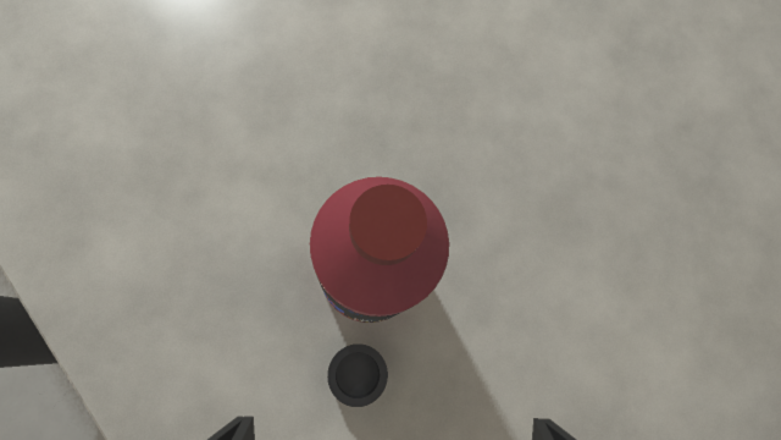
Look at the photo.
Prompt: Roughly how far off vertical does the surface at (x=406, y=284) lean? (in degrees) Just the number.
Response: 35

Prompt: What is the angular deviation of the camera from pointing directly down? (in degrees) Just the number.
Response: 15

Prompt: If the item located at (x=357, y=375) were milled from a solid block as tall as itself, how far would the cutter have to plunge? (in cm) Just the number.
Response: 1.4

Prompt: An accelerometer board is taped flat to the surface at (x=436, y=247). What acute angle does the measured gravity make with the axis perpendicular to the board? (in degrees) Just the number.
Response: 55

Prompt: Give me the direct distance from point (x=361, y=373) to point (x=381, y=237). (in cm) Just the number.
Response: 14.9

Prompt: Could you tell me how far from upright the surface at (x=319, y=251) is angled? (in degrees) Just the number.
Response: 35

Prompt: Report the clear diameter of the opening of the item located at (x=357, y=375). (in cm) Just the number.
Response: 2.6

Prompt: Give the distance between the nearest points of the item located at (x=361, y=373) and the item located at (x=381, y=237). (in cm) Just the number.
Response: 1.3

